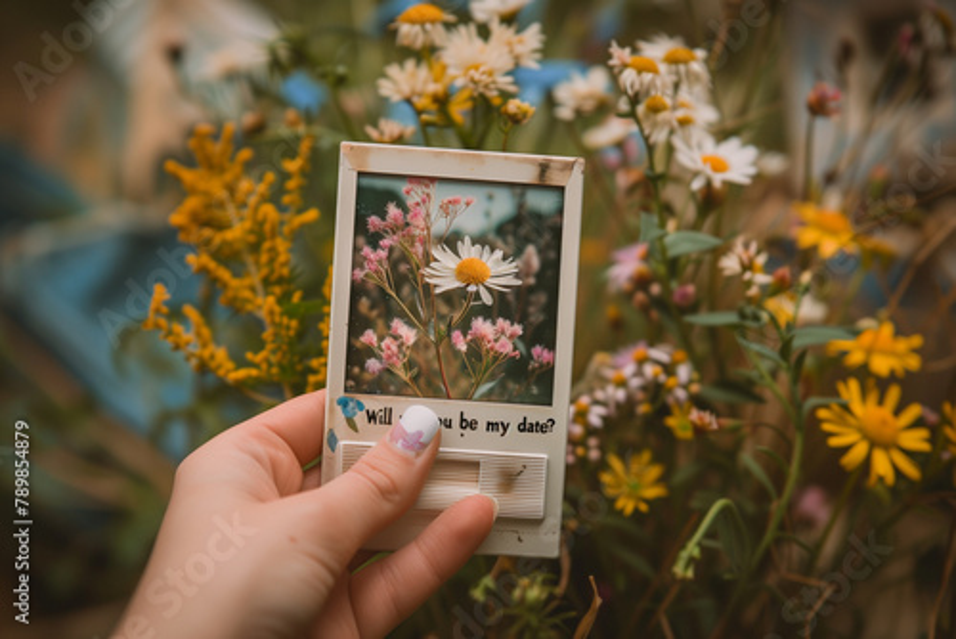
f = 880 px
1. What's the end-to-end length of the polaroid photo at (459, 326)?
4.7 inches
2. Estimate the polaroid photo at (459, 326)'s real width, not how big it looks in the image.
2.9 inches
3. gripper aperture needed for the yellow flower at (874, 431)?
1.4 inches
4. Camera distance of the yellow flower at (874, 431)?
10.7 inches
